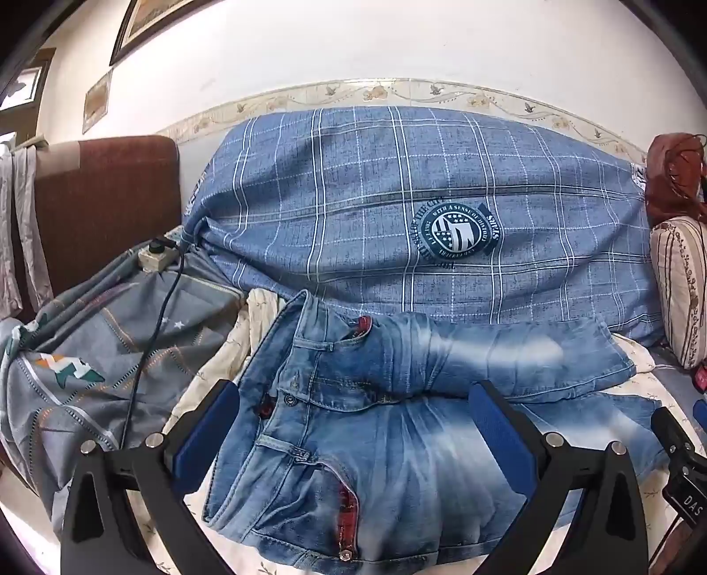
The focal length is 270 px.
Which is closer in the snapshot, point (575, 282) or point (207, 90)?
point (575, 282)

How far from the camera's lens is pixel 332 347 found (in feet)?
1.113

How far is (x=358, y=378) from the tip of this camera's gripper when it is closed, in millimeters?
170

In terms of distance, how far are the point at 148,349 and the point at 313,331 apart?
22.1 centimetres

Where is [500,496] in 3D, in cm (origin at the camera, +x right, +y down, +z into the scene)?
(12.3, 16.0, 15.8)

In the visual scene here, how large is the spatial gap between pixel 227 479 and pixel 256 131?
24.09 inches

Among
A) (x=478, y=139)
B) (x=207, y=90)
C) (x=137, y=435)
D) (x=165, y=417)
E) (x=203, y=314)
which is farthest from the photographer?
(x=207, y=90)

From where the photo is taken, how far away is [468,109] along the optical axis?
22.56 inches

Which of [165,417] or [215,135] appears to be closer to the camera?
[165,417]

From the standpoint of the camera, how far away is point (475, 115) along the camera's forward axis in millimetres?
434

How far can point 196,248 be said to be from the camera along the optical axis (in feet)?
1.531

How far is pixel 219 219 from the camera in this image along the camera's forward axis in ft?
1.513

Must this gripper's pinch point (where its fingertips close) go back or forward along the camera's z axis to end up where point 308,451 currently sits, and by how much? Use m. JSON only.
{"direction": "forward", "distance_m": 0.082}

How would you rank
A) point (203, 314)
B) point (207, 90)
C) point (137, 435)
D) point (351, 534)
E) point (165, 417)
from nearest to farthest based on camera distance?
point (351, 534), point (137, 435), point (165, 417), point (203, 314), point (207, 90)

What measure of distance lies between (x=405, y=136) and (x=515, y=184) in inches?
8.85

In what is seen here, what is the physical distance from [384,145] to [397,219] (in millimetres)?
146

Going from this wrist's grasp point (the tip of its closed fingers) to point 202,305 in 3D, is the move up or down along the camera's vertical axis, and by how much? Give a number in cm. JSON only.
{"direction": "up", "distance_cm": 3.2}

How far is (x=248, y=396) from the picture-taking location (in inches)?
10.65

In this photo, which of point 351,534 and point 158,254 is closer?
point 351,534

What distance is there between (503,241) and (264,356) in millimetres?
417

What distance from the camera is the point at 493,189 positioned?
0.412 metres

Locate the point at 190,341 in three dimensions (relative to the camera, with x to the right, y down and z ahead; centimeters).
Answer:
(-22.5, 5.2, 32.8)

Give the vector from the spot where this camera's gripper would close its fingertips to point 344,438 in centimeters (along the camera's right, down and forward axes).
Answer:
(-0.7, 9.0, 9.9)

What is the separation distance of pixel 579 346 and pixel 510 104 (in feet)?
2.303

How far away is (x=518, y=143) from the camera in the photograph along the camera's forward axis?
401 millimetres

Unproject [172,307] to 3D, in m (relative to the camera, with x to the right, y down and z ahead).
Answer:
(-0.270, 0.006, 0.343)

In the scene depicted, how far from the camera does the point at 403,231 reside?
1.406ft
